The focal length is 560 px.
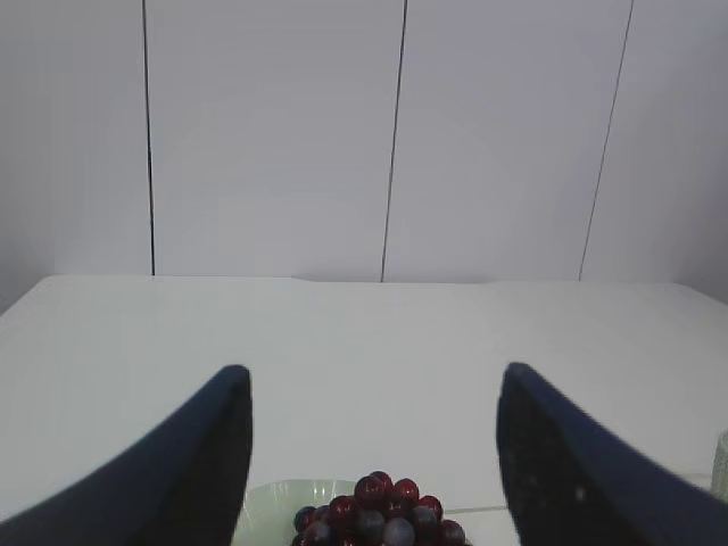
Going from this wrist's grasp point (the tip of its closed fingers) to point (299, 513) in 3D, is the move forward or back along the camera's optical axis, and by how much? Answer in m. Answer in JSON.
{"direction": "forward", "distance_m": 0.256}

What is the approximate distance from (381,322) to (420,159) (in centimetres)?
29.6

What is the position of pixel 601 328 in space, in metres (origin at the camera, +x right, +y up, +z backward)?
(0.365, -0.113, -0.868)

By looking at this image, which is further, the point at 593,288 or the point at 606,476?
the point at 593,288

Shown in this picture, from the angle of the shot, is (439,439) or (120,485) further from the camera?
(439,439)

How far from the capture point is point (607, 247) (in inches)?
41.94

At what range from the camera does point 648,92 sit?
0.971m

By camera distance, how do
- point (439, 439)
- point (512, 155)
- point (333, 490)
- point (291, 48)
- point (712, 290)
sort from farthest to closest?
1. point (712, 290)
2. point (512, 155)
3. point (291, 48)
4. point (439, 439)
5. point (333, 490)

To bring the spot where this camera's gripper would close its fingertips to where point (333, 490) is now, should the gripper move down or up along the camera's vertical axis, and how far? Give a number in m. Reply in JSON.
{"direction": "down", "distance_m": 0.139}

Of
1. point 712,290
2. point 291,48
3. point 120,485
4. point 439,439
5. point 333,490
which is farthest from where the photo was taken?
point 712,290

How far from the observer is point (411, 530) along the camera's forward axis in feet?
1.085

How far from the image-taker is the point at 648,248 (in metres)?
1.081

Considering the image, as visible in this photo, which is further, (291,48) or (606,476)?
(291,48)

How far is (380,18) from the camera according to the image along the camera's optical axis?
85.9 cm

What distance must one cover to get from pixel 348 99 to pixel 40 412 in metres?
0.601

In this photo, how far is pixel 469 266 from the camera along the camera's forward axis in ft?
3.394

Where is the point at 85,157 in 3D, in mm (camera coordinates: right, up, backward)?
(-425, 148, -862)

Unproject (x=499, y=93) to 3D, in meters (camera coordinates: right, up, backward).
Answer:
(0.225, 0.266, -0.931)

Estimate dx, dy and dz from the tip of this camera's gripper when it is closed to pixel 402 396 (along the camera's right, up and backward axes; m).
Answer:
(0.041, -0.128, -0.512)

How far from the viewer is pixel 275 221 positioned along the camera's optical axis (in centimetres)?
94.6

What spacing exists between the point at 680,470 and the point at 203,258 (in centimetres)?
73.5

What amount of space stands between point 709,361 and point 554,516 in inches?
32.44

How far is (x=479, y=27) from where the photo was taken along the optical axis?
2.917 ft

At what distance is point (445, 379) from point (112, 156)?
60.3 cm

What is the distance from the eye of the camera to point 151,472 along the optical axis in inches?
3.05

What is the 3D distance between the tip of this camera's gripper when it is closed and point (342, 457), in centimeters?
43.1
